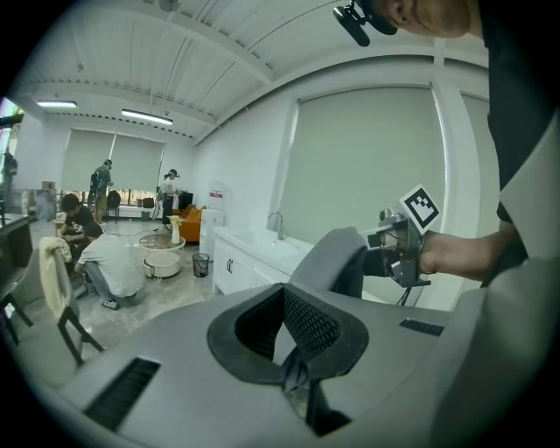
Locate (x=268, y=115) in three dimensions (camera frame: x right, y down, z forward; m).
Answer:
(-0.205, -1.571, 1.646)

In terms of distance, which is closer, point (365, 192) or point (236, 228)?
point (365, 192)

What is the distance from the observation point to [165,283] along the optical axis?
123.8cm

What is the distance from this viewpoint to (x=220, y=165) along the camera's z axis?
247.5 centimetres

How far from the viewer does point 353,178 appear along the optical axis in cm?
111.0

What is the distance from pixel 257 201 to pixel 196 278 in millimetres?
1359

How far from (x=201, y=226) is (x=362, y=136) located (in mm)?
2597

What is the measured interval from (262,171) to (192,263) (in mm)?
1833

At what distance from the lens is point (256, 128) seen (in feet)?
5.874

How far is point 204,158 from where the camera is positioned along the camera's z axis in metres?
3.277

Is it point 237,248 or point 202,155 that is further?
point 202,155

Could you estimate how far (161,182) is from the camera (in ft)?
11.456

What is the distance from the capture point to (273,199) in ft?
5.108

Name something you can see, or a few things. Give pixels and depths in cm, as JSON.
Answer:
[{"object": "cloth", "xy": [332, 261], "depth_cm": 16.3}]

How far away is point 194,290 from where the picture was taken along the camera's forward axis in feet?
4.317

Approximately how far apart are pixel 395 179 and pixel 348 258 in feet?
3.929

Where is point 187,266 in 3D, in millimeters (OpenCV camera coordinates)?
(-1480, 715, 1760)

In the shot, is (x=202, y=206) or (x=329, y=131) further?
(x=202, y=206)
